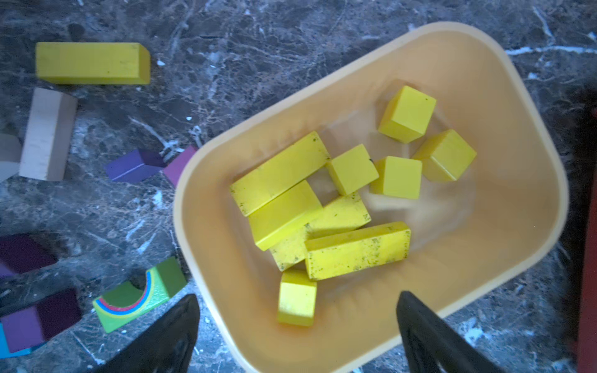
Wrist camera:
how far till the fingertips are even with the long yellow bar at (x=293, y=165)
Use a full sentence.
The fingertips would draw even with the long yellow bar at (x=293, y=165) after a forward move of 4.3 inches.

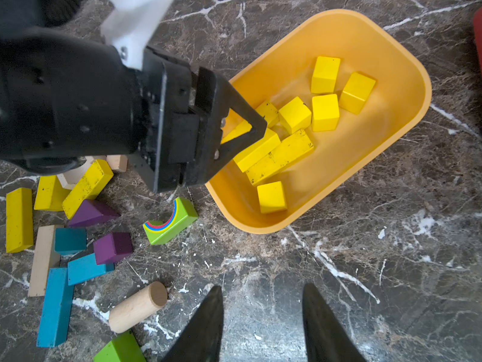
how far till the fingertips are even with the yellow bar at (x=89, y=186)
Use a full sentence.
The fingertips would draw even with the yellow bar at (x=89, y=186) after a forward move of 7.6 inches.

